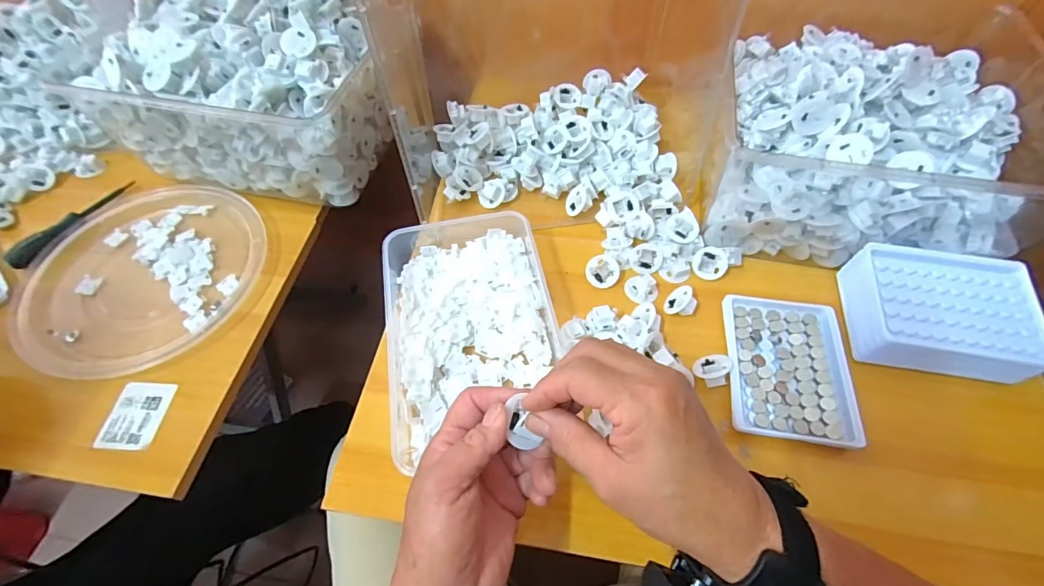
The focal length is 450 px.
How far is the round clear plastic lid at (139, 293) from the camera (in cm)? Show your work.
Edges: (28, 366), (248, 201)
Actual span ≈ 29.0 cm
Span in the image = √((248 - 28)² + (366 - 201)²) = 275 px
Distance from the camera = focal length · actual span / span in the image = 450 · 29.0 / 275 = 47.5 cm
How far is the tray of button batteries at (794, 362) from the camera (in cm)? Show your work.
Edges: (794, 302), (794, 439)
Actual span ≈ 12.0 cm
Span in the image = 439 - 302 = 137 px
Distance from the camera = focal length · actual span / span in the image = 450 · 12.0 / 137 = 39.4 cm
